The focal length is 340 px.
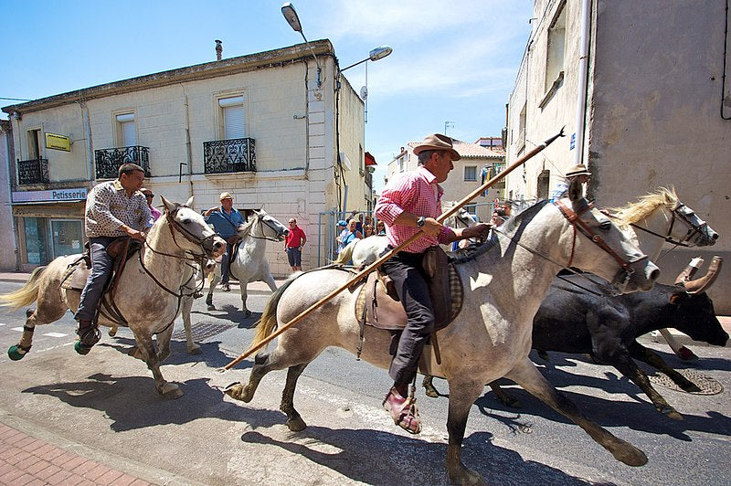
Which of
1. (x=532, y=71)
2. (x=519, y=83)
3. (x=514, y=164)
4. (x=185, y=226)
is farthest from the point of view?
(x=519, y=83)

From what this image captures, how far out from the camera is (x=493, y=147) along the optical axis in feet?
113

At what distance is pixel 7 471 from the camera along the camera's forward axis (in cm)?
246

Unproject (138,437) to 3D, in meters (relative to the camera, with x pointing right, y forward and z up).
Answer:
(-1.98, 2.98, -1.69)

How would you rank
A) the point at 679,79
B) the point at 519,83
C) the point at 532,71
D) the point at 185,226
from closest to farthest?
the point at 185,226 → the point at 679,79 → the point at 532,71 → the point at 519,83

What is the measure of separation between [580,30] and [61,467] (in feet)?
31.6

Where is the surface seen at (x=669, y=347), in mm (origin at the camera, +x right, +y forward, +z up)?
(4593, 5168, -1582)

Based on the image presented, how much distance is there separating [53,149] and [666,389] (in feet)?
69.9

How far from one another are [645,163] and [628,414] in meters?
5.25

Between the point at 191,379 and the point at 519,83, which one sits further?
the point at 519,83

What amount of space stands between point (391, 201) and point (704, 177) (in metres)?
7.43

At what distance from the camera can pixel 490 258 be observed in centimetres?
241

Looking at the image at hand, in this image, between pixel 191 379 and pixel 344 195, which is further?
pixel 344 195

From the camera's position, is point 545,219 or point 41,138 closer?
point 545,219

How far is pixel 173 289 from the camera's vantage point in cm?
373

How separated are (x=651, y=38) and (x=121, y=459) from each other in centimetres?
964

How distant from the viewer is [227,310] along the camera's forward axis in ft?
24.5

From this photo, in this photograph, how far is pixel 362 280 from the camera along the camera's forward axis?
109 inches

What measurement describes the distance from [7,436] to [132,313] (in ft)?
4.18

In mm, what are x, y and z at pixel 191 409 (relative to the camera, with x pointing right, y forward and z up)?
(-1748, 3432, -1674)

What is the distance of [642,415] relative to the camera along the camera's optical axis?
11.0 ft

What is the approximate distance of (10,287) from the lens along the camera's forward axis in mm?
11477

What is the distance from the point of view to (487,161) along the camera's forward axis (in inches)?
1177
